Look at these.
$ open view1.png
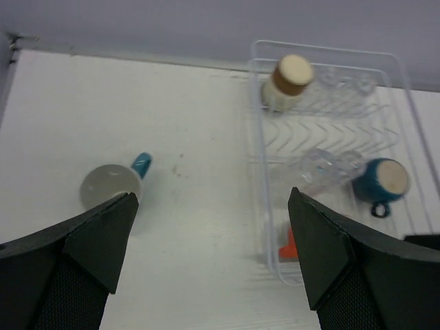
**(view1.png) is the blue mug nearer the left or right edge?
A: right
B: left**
A: right

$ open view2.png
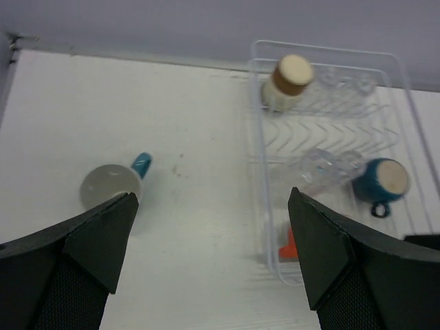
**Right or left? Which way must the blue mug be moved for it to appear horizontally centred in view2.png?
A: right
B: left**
B: left

